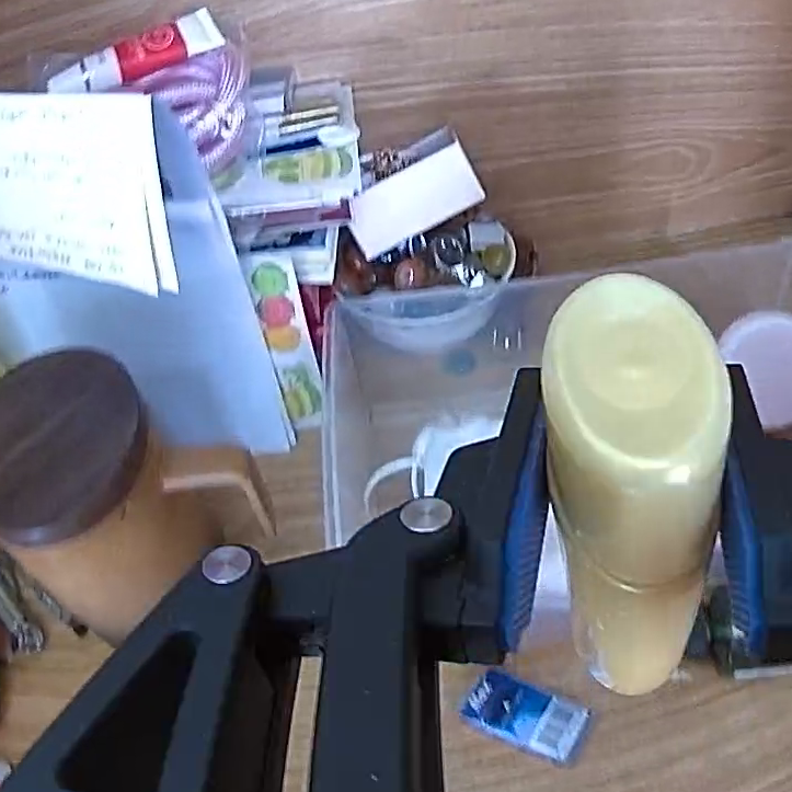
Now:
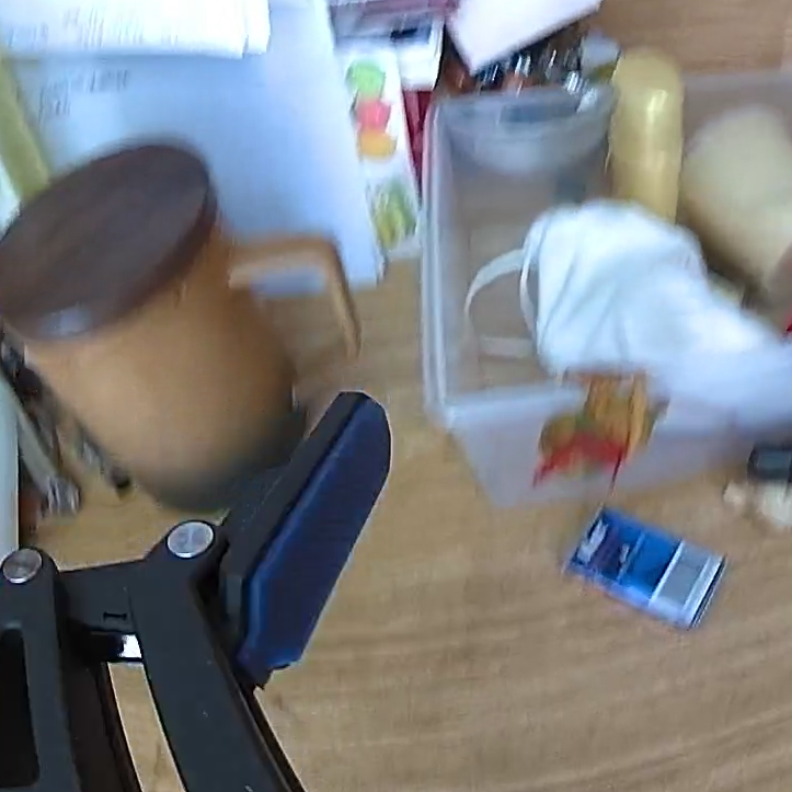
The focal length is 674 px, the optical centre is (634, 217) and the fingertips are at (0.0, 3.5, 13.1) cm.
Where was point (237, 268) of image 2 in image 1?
[170, 477]
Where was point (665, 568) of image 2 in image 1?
[541, 717]
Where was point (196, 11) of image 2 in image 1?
[113, 254]
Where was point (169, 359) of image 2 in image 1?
[118, 559]
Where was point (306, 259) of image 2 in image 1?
[226, 468]
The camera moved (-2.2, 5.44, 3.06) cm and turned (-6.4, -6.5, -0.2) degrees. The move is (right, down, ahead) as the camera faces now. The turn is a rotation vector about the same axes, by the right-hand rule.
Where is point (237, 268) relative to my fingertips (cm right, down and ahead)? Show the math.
In image 1: (170, 477)
Lens distortion: too large to triangulate
Depth ≈ 18.1 cm
Right of the camera ≈ -12.2 cm
Down from the camera ≈ 1.6 cm
From the fingertips = (right, down, depth) - fingertips = (-12.2, 1.6, 18.1) - (0.0, 3.5, 13.1) = (-12.2, -1.9, 5.0) cm
If I closed now, would that point be between the fingertips? no
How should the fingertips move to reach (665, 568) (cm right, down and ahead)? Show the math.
In image 1: (541, 717)
Lens distortion: too large to triangulate
Depth ≈ 19.8 cm
Right of the camera ≈ 1.0 cm
Down from the camera ≈ 11.4 cm
From the fingertips = (right, down, depth) - fingertips = (1.0, 11.4, 19.8) - (0.0, 3.5, 13.1) = (1.0, 7.9, 6.7) cm
If I closed now, would that point be between the fingertips? no
